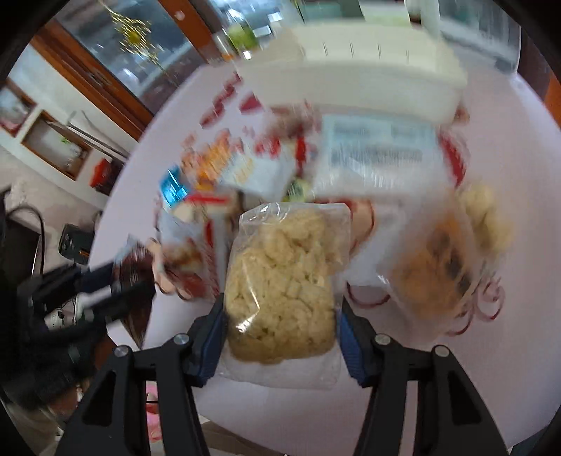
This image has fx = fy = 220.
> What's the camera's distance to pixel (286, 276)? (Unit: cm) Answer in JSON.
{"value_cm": 8.7}
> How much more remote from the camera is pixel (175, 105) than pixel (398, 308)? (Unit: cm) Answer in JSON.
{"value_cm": 32.8}
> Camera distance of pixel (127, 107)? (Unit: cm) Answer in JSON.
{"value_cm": 80.5}
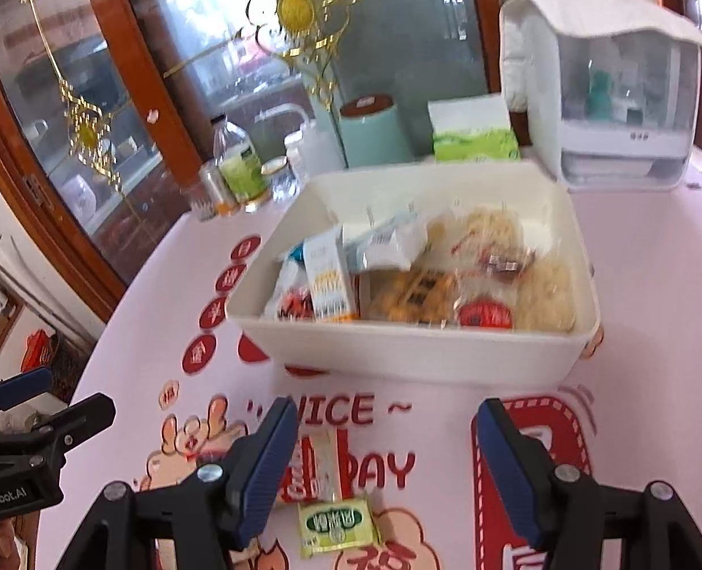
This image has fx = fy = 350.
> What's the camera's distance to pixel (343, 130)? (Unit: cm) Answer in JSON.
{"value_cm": 52.3}
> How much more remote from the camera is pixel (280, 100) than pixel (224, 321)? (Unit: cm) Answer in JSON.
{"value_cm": 14.9}
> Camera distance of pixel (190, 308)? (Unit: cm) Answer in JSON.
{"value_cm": 49.2}
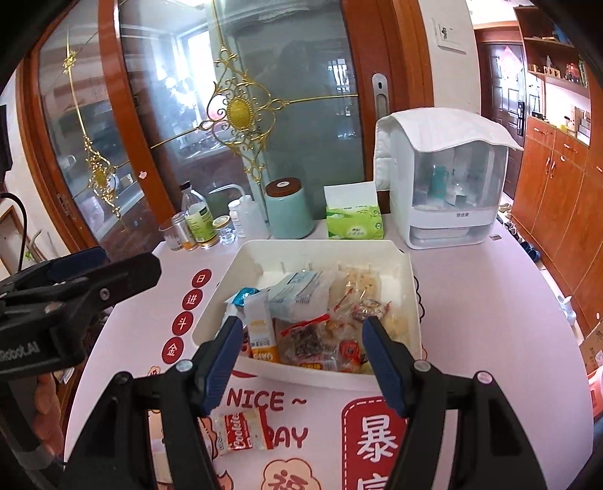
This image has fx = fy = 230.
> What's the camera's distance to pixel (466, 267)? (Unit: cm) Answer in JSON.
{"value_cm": 41.2}
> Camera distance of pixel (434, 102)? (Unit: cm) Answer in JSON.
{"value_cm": 39.5}
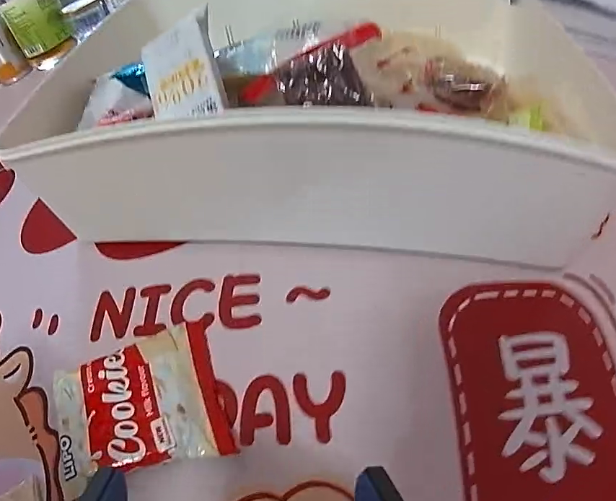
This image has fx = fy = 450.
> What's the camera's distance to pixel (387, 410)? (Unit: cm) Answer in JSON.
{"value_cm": 17.6}
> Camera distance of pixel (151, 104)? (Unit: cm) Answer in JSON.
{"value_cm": 24.4}
